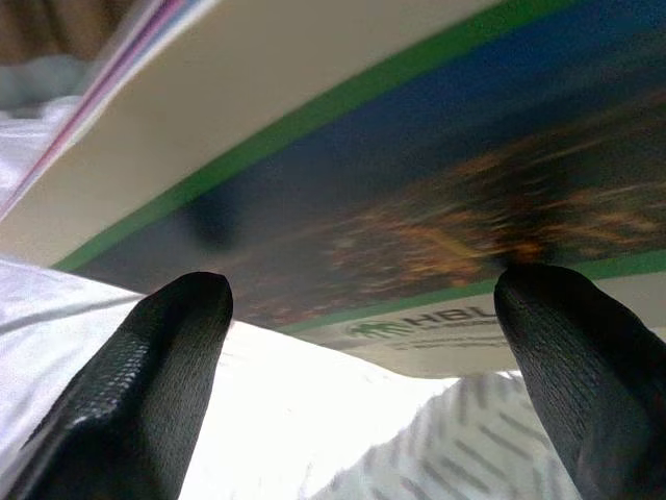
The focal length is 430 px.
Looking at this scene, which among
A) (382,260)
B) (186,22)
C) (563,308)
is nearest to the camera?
(186,22)

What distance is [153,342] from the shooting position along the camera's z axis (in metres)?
0.07

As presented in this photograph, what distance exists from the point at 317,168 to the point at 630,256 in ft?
0.23

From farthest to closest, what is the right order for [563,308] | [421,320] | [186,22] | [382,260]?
[421,320] → [382,260] → [563,308] → [186,22]

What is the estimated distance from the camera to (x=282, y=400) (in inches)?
10.55

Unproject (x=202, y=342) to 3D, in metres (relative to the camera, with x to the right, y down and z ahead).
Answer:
(-0.025, 0.018, 0.080)

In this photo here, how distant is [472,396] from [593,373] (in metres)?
0.23

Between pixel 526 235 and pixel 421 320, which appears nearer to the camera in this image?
pixel 526 235

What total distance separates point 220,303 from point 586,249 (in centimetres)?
7.8

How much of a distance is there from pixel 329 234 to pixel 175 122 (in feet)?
0.12

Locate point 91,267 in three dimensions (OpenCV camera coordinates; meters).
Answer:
(-0.070, 0.005, 0.121)

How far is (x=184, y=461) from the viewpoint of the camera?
0.07 m

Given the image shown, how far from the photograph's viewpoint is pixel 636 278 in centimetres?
9.4

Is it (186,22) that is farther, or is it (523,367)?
(523,367)

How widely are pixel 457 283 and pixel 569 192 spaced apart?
0.04m

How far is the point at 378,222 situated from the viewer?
0.269 ft

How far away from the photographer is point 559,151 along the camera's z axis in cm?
6.0

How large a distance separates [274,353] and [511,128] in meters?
0.27

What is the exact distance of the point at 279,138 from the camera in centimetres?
6.6

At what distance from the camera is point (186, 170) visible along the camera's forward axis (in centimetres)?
7.5

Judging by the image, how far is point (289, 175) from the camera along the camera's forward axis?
0.07 m

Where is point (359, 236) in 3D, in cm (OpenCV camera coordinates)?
(0.6, -0.3, 8.8)
